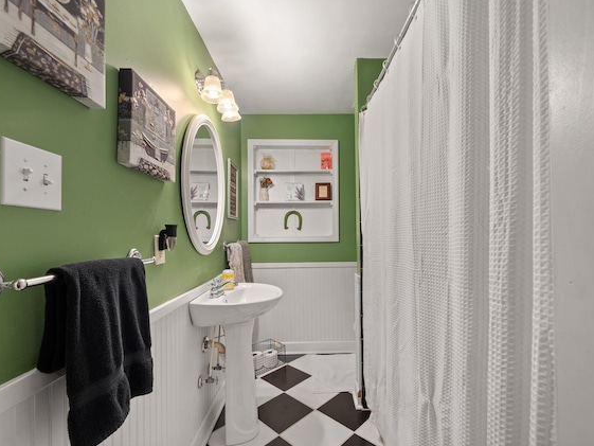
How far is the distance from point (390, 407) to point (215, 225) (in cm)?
148

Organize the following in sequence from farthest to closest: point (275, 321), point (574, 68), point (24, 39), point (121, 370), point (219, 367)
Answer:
point (275, 321) > point (219, 367) > point (121, 370) > point (24, 39) > point (574, 68)

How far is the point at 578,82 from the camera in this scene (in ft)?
1.19

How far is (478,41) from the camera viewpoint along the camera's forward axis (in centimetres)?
54

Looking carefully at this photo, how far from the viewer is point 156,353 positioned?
1.20 meters

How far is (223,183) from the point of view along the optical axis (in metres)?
2.17

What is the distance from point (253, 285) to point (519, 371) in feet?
5.78

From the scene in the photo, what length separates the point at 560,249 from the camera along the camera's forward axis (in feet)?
1.25

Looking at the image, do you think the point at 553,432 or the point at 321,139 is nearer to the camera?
the point at 553,432

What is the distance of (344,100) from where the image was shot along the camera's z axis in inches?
104

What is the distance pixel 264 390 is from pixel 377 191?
176cm

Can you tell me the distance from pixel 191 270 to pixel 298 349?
170 cm

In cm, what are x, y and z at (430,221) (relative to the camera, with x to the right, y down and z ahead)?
(37, 0, 78)

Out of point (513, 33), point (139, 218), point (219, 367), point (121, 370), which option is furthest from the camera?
point (219, 367)

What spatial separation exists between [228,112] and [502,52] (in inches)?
66.3

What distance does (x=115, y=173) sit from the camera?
0.99 m

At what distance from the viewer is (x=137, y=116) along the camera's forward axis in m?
1.01

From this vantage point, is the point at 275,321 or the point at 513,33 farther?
the point at 275,321

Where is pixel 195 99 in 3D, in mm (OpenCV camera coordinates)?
(-584, -719, 1709)

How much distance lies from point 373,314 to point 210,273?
1101 mm

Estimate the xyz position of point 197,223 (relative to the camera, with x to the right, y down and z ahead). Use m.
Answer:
(-0.58, 0.00, 1.73)

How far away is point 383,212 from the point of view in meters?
1.26

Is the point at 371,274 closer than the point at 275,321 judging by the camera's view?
Yes
